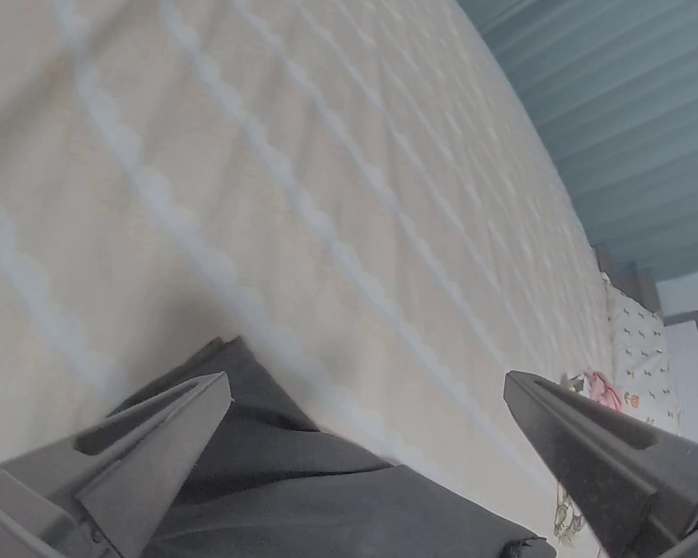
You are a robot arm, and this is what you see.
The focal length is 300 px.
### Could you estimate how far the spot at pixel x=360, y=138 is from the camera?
Roughly 24.8 cm from the viewpoint.

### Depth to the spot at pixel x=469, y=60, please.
The spot at pixel x=469, y=60 sits about 55.0 cm away.

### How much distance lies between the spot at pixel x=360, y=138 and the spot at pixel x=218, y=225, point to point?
That's roughly 15.4 cm.

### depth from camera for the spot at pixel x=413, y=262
The spot at pixel x=413, y=262 sits about 26.1 cm away.

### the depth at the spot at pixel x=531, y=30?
82.9 cm.

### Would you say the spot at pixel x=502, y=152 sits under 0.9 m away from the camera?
Yes

